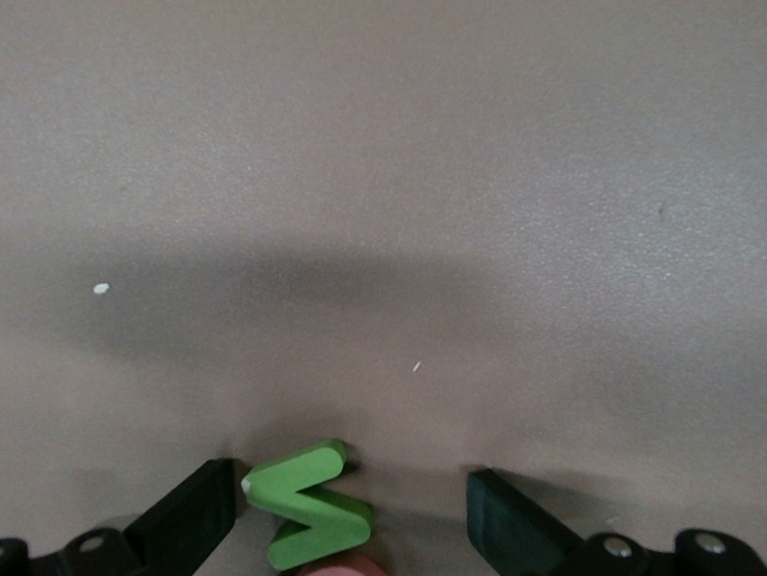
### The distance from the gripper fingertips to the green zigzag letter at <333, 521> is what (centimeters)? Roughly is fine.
~3 cm

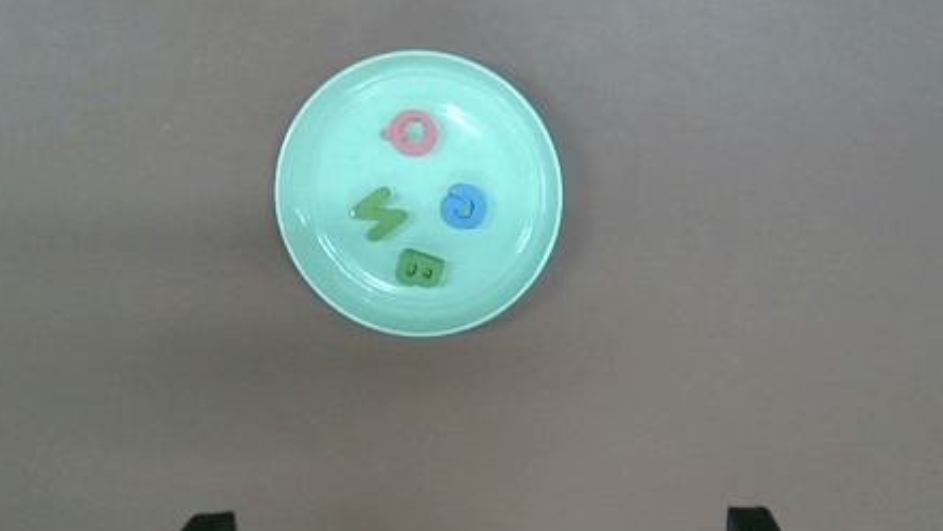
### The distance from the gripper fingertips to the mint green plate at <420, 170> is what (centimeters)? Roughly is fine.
~44 cm

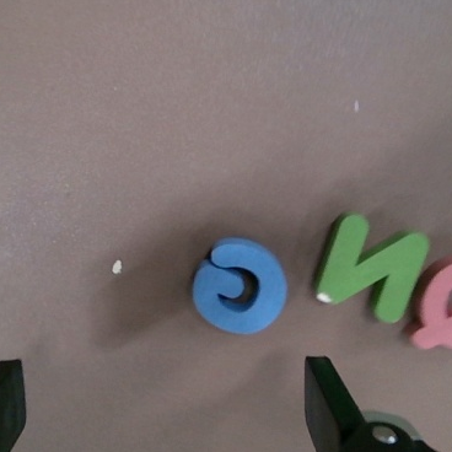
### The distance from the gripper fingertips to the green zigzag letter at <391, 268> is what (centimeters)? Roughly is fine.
~8 cm

